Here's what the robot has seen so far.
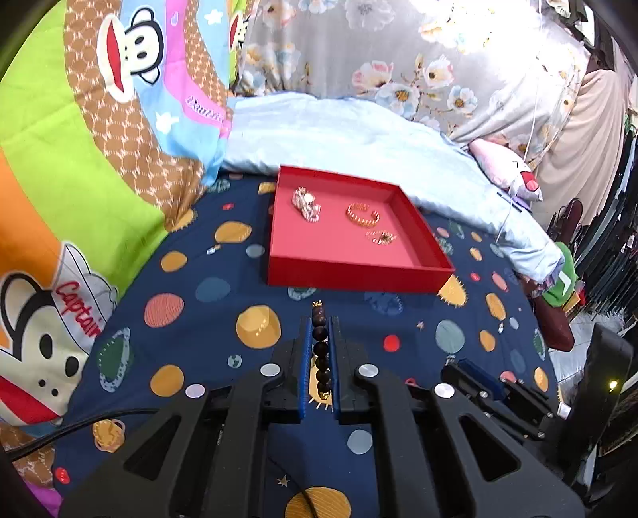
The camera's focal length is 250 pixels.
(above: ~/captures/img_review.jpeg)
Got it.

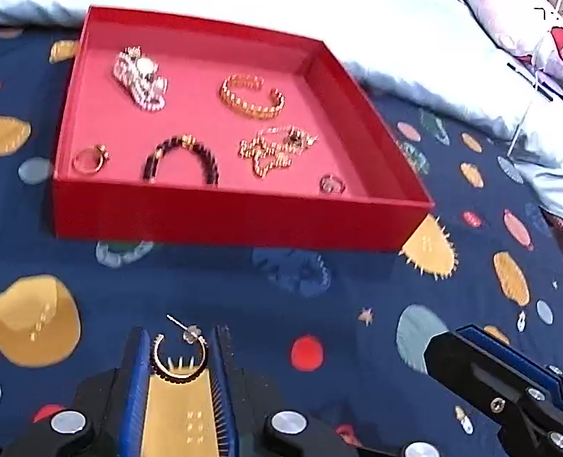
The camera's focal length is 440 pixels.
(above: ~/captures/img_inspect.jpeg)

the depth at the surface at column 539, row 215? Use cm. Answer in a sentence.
Along the camera's viewing axis, the surface at column 539, row 215 is 48.2 centimeters out.
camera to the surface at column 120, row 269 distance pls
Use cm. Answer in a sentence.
The surface at column 120, row 269 is at a depth of 22.7 centimeters.
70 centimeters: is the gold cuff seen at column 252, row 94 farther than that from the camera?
no
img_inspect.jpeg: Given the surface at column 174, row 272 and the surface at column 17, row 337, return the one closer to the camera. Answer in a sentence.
Between the surface at column 174, row 272 and the surface at column 17, row 337, the one more in the foreground is the surface at column 17, row 337.
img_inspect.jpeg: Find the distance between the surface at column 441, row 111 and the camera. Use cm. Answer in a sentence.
Relative to the camera, the surface at column 441, row 111 sits at a depth of 53.1 centimeters.
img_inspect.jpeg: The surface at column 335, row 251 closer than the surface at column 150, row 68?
yes
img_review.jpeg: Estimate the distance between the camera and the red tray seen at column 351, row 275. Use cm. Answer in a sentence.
The range from the camera to the red tray seen at column 351, row 275 is 27.6 centimeters.
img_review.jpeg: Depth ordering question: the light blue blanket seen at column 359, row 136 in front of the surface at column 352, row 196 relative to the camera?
no
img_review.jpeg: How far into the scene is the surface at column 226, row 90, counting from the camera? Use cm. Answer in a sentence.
The surface at column 226, row 90 has a depth from the camera of 55.0 centimeters.
